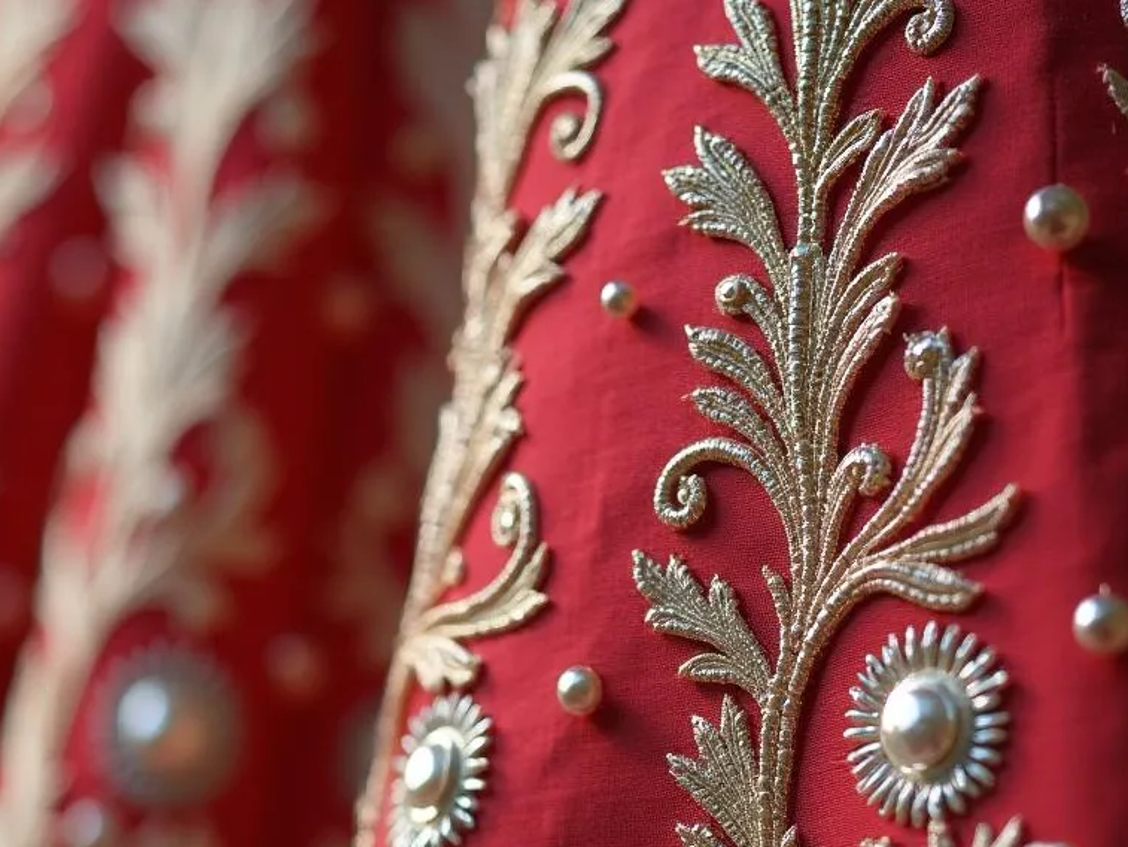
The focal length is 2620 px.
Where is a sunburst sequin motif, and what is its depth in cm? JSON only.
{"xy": [927, 725], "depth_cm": 25.7}
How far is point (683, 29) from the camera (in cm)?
29.4
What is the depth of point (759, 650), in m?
0.271
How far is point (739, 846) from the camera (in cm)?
26.9
